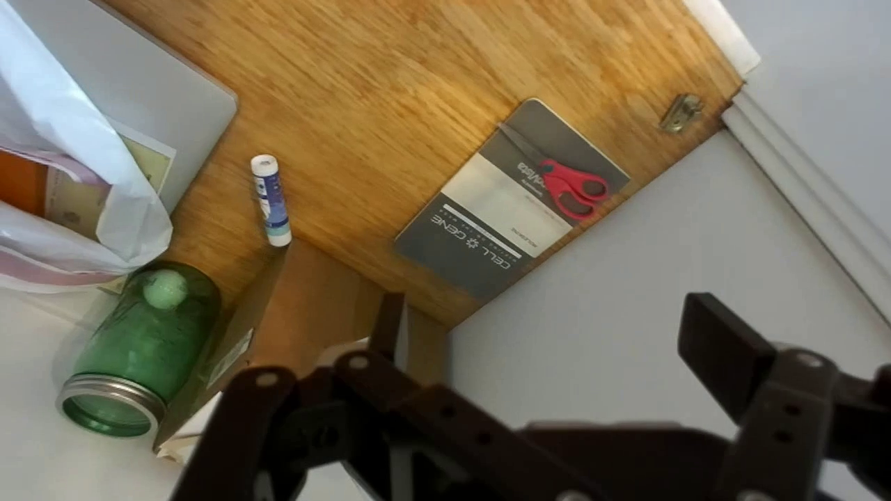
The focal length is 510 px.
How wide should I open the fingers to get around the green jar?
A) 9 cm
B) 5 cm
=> A)
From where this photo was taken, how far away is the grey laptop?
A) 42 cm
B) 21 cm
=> A)
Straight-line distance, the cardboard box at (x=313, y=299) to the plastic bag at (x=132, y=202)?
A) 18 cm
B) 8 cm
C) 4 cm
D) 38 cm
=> A)
